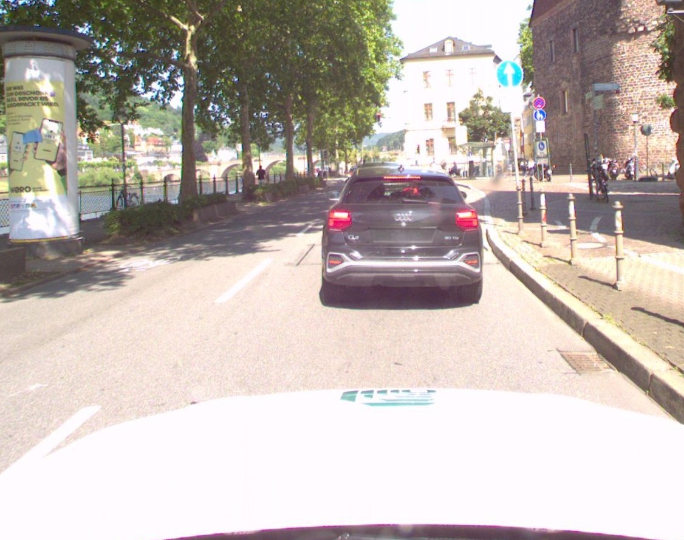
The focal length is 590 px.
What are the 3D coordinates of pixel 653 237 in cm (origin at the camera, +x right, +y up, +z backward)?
(487, 50, -895)

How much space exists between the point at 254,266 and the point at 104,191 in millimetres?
13987

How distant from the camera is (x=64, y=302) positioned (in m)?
7.92

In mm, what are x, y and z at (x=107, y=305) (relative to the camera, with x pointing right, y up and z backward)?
(-2782, -361, -7429)

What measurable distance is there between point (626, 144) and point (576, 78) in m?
8.71

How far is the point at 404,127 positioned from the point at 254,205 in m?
44.8

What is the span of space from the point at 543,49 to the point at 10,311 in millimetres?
52089

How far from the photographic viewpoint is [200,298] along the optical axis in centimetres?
722

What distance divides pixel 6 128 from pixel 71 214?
197 cm

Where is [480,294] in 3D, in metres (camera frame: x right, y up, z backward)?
(1.46, -0.23, -6.24)

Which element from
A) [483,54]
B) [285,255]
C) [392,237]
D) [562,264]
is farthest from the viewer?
[483,54]

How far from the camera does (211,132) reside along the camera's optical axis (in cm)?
4135

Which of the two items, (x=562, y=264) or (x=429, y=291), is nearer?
(x=429, y=291)

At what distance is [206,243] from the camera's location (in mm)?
13072

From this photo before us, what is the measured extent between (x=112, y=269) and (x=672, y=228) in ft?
31.6

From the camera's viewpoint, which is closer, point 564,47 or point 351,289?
point 351,289

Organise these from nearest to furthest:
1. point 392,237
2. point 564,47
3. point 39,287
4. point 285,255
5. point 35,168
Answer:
point 392,237
point 39,287
point 285,255
point 35,168
point 564,47

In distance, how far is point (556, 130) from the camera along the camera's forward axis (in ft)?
160

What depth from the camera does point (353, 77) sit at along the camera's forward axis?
35.0 metres

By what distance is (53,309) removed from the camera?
7.41 m

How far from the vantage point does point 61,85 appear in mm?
11242

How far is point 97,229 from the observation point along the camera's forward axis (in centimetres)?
1672

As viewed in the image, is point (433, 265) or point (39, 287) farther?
point (39, 287)
